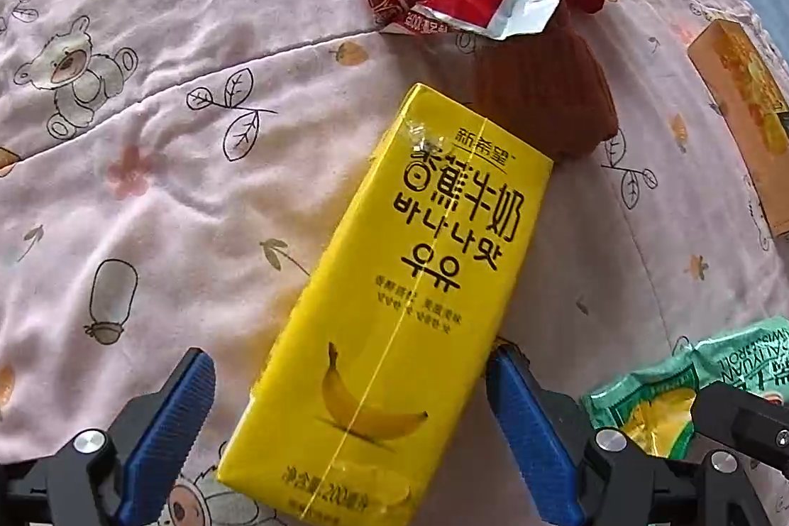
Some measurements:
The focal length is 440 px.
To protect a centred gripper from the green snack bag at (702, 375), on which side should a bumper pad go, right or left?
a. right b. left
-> a
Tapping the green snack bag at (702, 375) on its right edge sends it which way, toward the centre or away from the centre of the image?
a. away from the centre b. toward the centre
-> b
